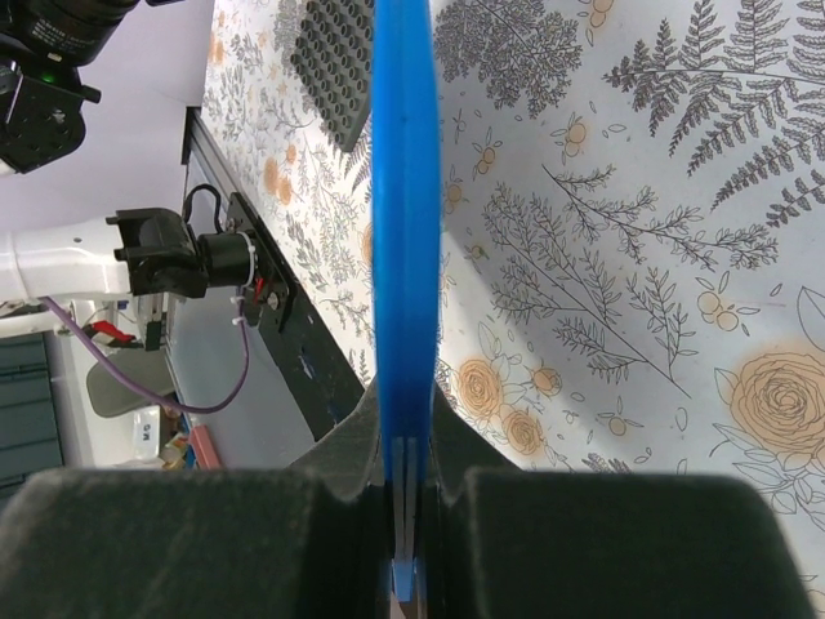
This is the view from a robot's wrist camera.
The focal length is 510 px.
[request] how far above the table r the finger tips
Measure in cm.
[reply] 14.2
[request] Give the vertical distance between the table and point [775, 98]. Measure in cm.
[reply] 0.0
